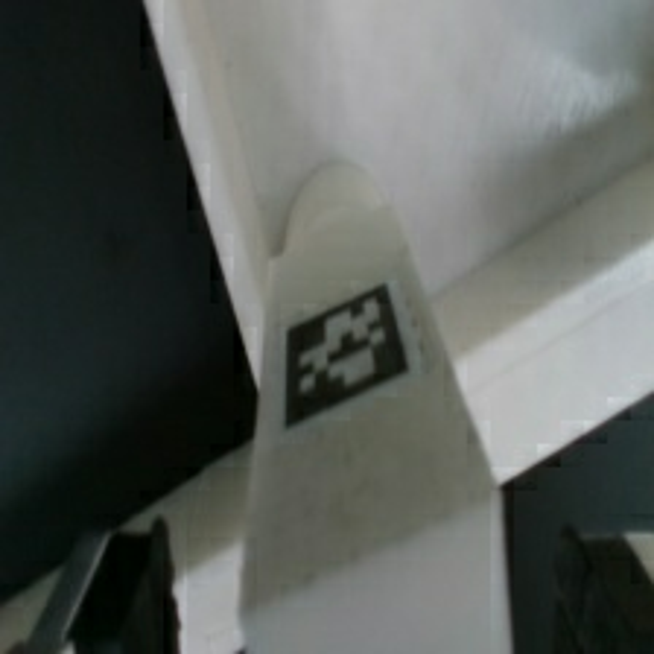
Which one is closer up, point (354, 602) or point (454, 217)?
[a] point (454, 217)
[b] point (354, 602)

[b]

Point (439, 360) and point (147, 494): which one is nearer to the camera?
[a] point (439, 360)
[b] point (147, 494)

[a]

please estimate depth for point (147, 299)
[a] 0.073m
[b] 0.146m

[b]

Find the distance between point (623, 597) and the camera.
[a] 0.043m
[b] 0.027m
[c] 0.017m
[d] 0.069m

[d]

